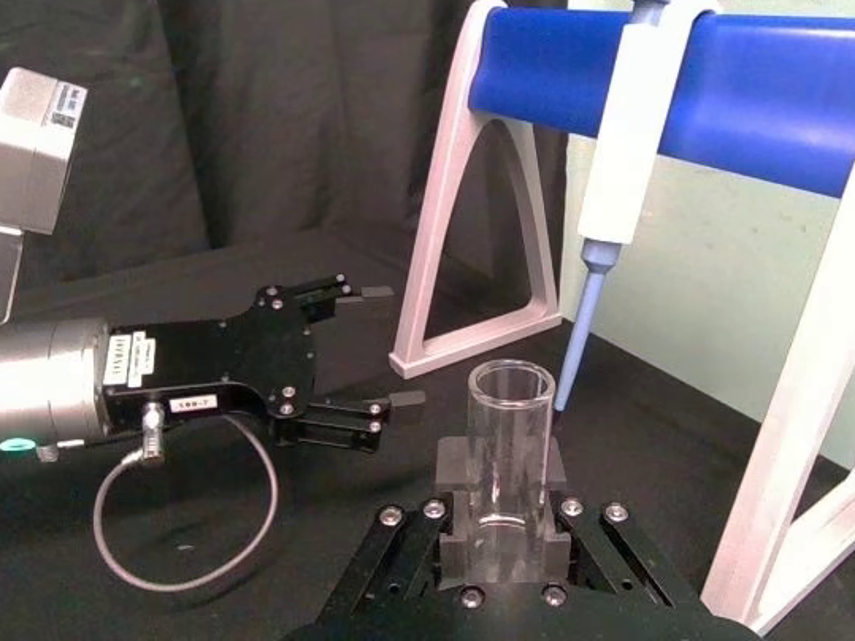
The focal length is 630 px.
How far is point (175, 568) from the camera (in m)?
0.333
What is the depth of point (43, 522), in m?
0.360
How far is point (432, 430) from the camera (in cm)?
44.3
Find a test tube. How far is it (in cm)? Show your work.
Position in the image: (508, 391)
Opposite edges: (466, 470), (544, 472)
Size in pixels = √((544 − 466)² + (472 − 470)²) = 78 px
Real size ≈ 1.7 cm
Depth = focal length × real size ÷ size in pixels = 630 × 1.7 ÷ 78 = 13.7 cm
